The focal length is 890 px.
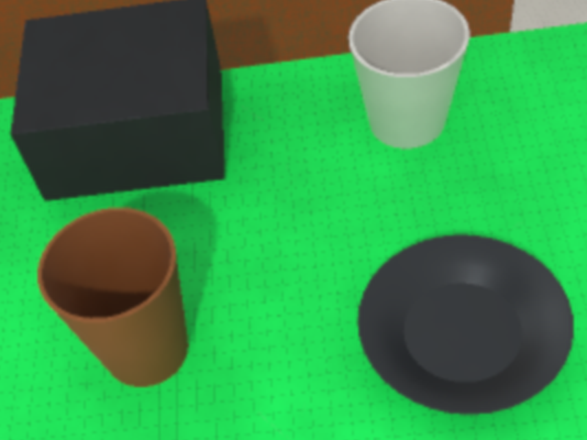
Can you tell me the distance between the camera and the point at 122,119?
0.677 metres

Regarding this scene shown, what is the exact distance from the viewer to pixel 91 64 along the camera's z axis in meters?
0.717

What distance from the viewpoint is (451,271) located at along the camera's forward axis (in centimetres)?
64.7

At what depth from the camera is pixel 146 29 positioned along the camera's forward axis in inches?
29.00

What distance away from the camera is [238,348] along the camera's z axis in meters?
0.633

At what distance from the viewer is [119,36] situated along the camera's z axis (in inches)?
28.94

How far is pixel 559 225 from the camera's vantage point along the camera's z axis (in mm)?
674

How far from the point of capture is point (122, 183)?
0.729 metres
